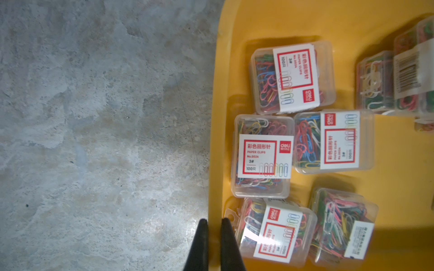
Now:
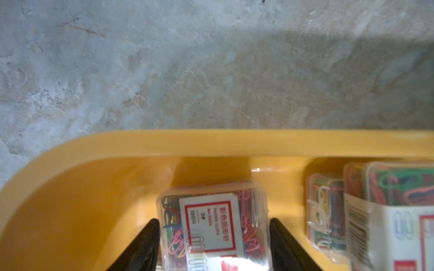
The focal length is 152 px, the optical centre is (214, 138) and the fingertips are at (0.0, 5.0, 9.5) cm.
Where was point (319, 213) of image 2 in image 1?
[371, 80]
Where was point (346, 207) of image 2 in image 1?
[396, 64]
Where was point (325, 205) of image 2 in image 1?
[377, 73]
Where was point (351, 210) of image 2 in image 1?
[402, 61]
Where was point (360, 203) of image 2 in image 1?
[410, 50]
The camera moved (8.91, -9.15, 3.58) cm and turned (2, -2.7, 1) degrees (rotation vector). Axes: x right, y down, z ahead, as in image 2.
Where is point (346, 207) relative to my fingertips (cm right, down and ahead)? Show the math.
Same point in image 1: (396, 64)
Lens distortion: small
Corrected for the turn = (396, 64) rotated by (-2, 2.7, -1) degrees = (410, 63)
Parallax in y = 63 - 207 = -144 px
Pixels from centre = 63 - 138 = -75 px
Depth = (focal length * move down - pixels from centre * move ahead) / parallax = (152 * (-9.15) - (-75) * 3.58) / (-144) = (-1390.8 - (-268.5)) / (-144) = -1122.3 / (-144) = 7.8 cm
Right of the camera: about 6.8 cm
Down from the camera: about 3.3 cm
Offset = (right, down, depth) - fingertips = (6.8, 3.3, 7.8) - (0.0, 5.0, 9.5) = (6.8, -1.7, -1.7) cm
Would the fingertips close on that exact spot? no
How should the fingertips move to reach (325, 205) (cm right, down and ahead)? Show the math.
Same point in image 1: (377, 73)
Lens distortion: small
Corrected for the turn = (377, 73) rotated by (-2, 2.7, -1) degrees = (389, 73)
Parallax in y = 73 - 205 = -132 px
Pixels from centre = 73 - 138 = -65 px
Depth = (focal length * move down - pixels from centre * move ahead) / parallax = (152 * (-9.15) - (-65) * 3.58) / (-132) = (-1390.8 - (-232.7)) / (-132) = -1158.1 / (-132) = 8.8 cm
Right of the camera: about 6.5 cm
Down from the camera: about 3.6 cm
Offset = (right, down, depth) - fingertips = (6.5, 3.6, 8.8) - (0.0, 5.0, 9.5) = (6.5, -1.4, -0.7) cm
Would the fingertips close on that exact spot? no
